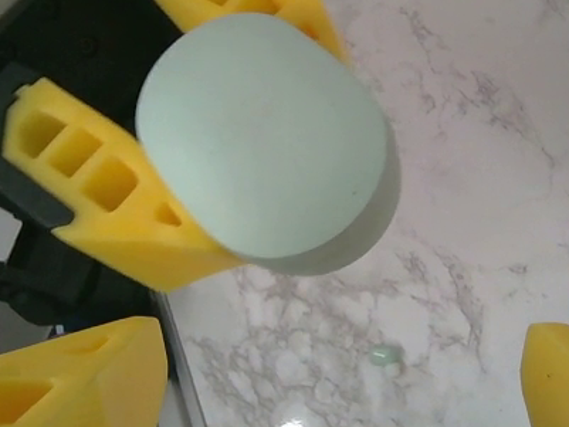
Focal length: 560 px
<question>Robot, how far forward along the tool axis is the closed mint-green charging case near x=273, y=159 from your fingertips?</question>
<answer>0.017 metres</answer>
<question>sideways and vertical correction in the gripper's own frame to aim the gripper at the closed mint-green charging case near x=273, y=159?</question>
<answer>Left by 0.012 metres; up by 0.026 metres</answer>
